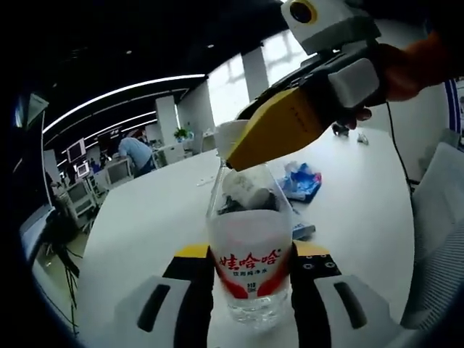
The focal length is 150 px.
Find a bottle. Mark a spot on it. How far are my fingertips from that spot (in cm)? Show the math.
Where the fingertips would meet: at (244, 237), depth ≈ 12.4 cm
Bottle: at (249, 224), depth ≈ 8.0 cm
Forward = object depth - fingertip depth = 8.0 - 12.4 = -4.4 cm
Right of the fingertips ≈ 0.3 cm
Down from the fingertips ≈ -2.6 cm
Straight-line distance = √(forward² + right² + down²) = √((-4.4)² + 0.3² + (-2.6)²) = 5.1 cm
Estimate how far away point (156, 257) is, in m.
0.210
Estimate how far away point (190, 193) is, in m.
0.451
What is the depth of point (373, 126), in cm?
154.8
